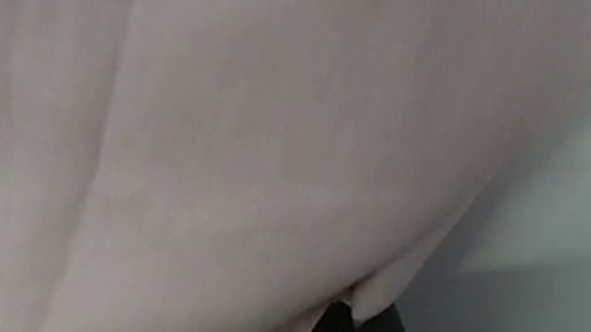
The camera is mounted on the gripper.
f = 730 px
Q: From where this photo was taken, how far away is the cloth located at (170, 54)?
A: Estimated at 14.8 centimeters.
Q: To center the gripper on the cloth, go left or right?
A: Left for the cloth.
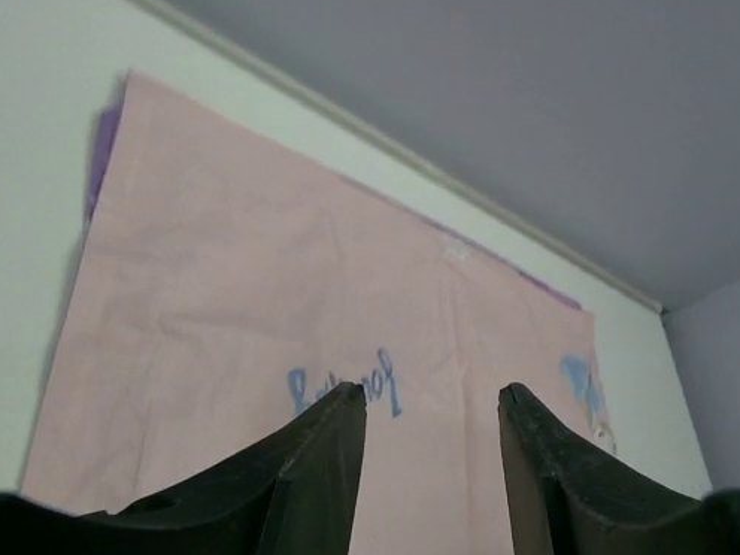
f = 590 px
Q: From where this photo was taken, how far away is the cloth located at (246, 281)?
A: Estimated at 41.0 centimeters.
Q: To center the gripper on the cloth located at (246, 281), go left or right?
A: Left for the cloth located at (246, 281).
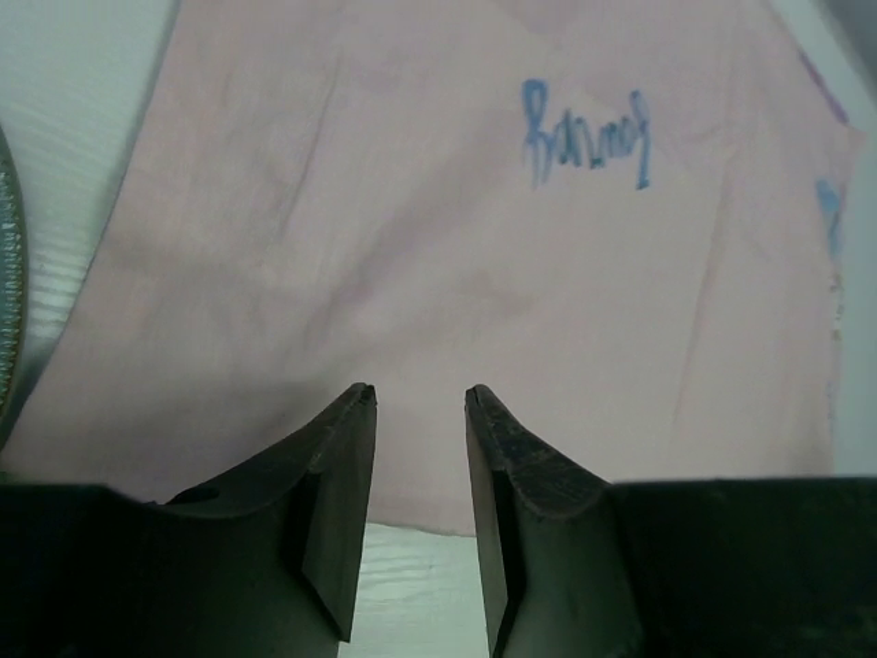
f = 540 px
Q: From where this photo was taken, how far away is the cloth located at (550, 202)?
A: Estimated at 26.0 centimeters.
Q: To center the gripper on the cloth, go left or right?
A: Right for the cloth.
